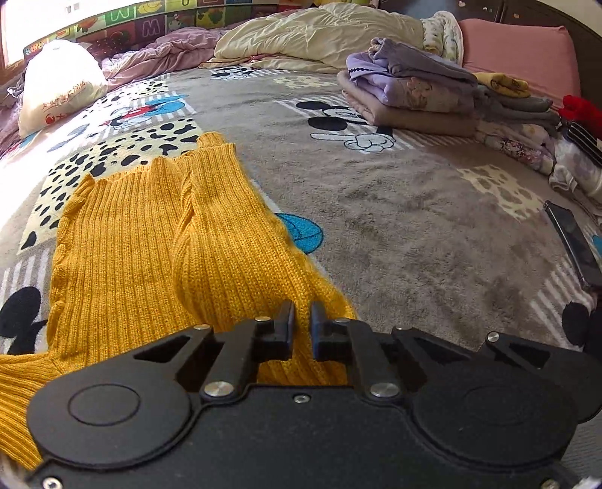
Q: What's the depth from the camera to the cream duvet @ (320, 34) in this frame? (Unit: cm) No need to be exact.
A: Roughly 73 cm.
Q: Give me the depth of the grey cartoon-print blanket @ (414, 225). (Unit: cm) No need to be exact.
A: Roughly 27 cm.
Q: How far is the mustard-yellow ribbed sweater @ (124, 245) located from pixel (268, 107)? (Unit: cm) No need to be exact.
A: Close to 40 cm.
